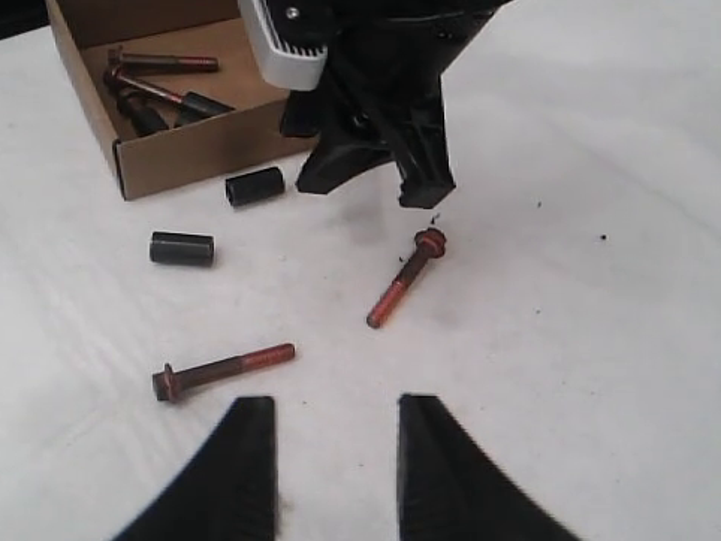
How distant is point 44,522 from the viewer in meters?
0.329

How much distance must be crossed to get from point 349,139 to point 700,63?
39.7 cm

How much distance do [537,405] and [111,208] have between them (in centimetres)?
26.9

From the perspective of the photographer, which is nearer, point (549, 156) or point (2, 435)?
point (2, 435)

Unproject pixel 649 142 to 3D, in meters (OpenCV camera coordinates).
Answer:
(0.204, -0.091, 0.531)

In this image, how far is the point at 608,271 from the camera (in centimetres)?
45.7

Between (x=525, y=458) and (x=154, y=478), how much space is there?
181 millimetres

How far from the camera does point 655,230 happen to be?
0.481 meters

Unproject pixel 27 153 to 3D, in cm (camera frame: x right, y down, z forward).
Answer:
(-20.8, -7.4, 45.4)

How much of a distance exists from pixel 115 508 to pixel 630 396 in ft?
0.879

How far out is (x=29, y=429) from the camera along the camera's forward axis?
0.352 m

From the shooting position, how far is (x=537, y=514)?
83mm

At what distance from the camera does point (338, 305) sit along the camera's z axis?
417 mm

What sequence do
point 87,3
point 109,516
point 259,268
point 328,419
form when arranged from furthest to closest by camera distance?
1. point 87,3
2. point 259,268
3. point 328,419
4. point 109,516

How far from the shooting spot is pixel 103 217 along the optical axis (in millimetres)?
432

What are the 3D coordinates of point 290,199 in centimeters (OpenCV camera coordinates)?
(-4.4, -4.5, 45.9)

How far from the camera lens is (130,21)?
0.523 metres

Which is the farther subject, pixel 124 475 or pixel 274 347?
pixel 274 347

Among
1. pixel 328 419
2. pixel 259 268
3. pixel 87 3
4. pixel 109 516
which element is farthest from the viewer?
pixel 87 3

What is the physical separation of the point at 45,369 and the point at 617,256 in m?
0.336

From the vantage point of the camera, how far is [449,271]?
17.37 inches

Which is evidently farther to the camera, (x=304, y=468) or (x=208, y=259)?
(x=208, y=259)

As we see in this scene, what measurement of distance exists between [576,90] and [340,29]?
325mm
